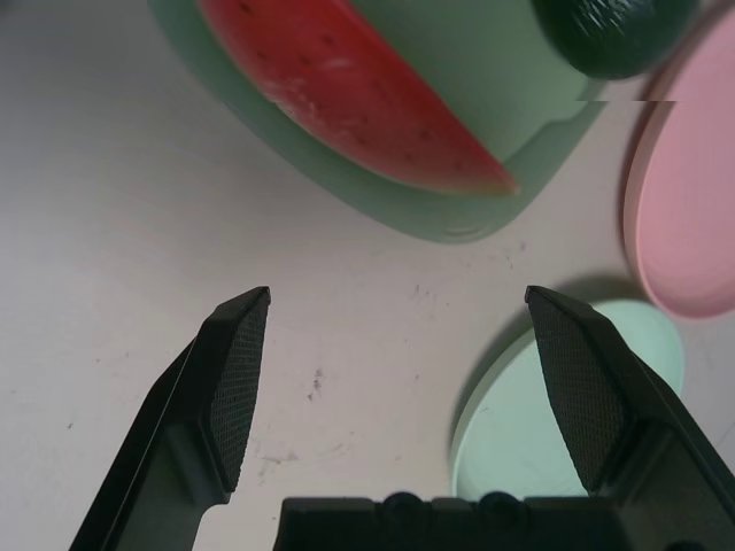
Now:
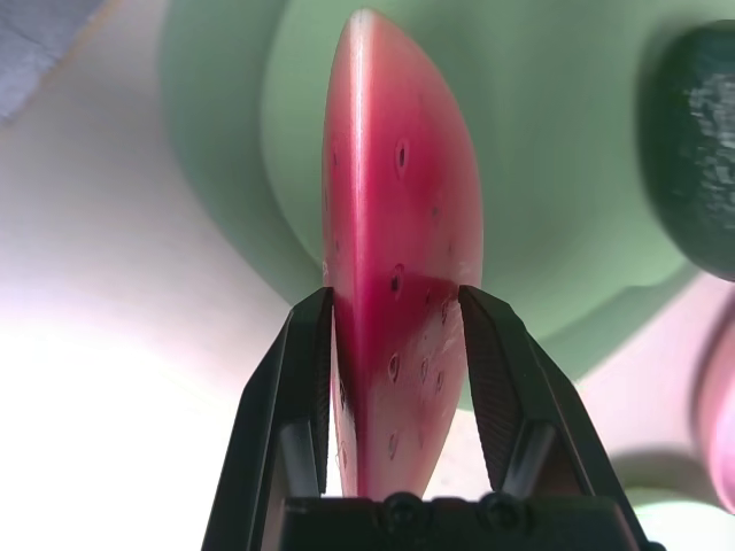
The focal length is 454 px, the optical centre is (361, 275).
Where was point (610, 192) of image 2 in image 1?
[519, 37]
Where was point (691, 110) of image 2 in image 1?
out of view
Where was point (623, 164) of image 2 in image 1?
[525, 10]
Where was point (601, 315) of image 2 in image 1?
[531, 151]
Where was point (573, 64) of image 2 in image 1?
out of view
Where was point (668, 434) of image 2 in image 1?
[606, 257]
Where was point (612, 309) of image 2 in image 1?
[540, 145]
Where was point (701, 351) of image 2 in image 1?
[618, 177]
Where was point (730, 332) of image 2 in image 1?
[638, 154]
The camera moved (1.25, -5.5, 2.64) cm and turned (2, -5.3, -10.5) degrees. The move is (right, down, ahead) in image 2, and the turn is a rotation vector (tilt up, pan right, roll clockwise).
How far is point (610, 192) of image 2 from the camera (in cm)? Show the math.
In image 1: (519, 37)
Lens distortion: small
Corrected for the turn = (519, 37) rotated by (-2, 5.3, 10.5) degrees = (606, 85)
Disparity in y = 85 − 192 = -107 px
Pixels from centre = 85 − 275 = -190 px
Depth = (focal length × move down − pixels from centre × move ahead) / disparity = (454 × (-5.5) − (-190) × 2.64) / (-107) = (-2497 − (-501.6)) / (-107) = -1995.4 / (-107) = 18.6 cm
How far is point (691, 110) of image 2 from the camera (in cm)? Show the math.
In image 1: out of view, so can't triangulate
Estimated depth ≈ 13.3 cm
